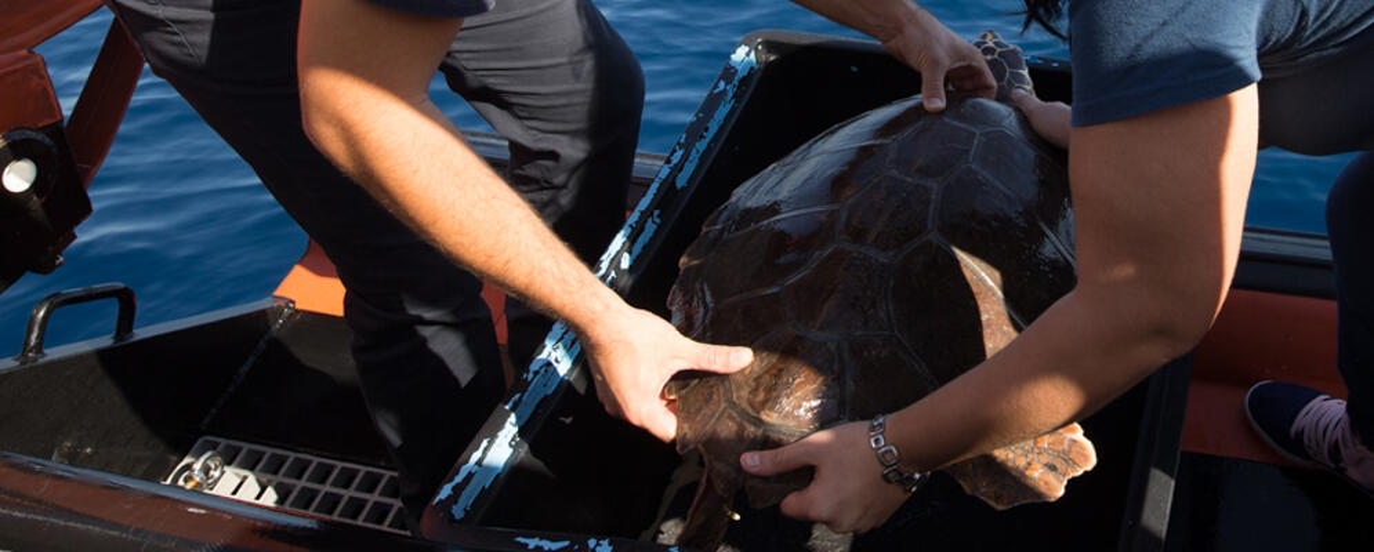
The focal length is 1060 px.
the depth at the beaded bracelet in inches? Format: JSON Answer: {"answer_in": 29.8}
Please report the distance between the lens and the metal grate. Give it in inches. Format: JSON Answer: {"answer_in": 47.7}
